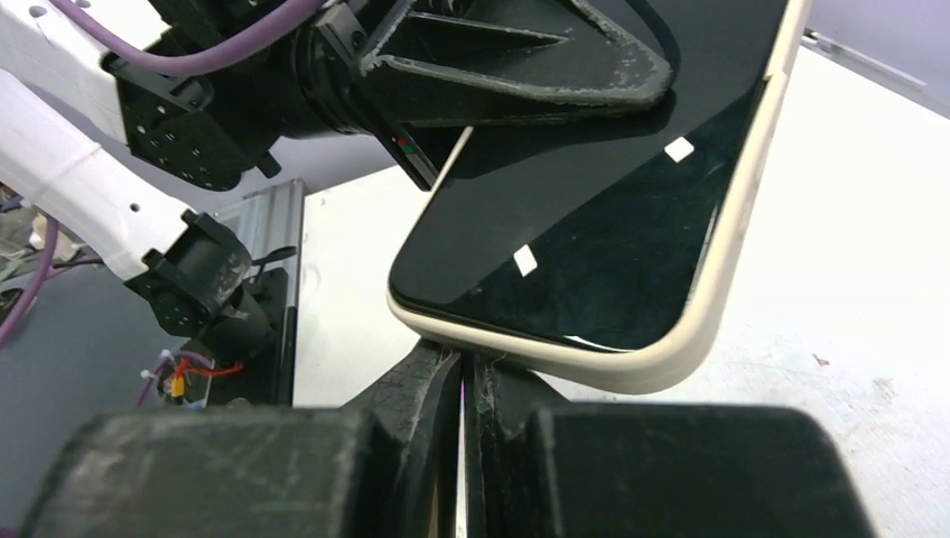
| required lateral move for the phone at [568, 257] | Right. |
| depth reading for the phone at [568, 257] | 4 in. |
